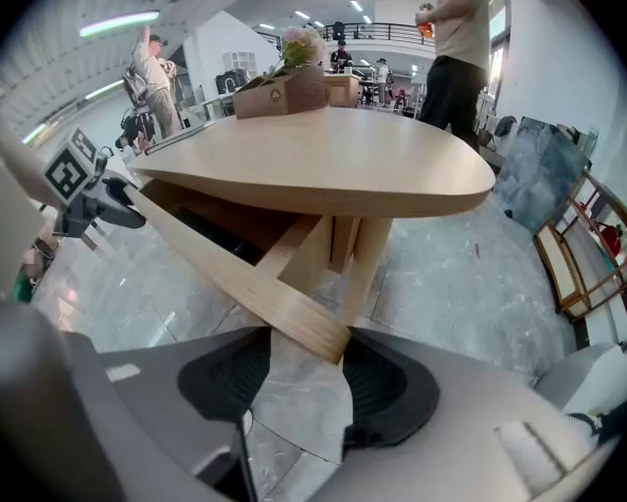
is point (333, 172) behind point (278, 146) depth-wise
no
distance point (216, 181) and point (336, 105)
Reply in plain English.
Roughly 223.5 cm in a straight line.
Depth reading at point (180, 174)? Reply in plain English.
About 9.9 cm.
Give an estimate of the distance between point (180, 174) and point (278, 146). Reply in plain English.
The distance is about 8.4 cm.
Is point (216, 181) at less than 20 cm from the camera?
yes
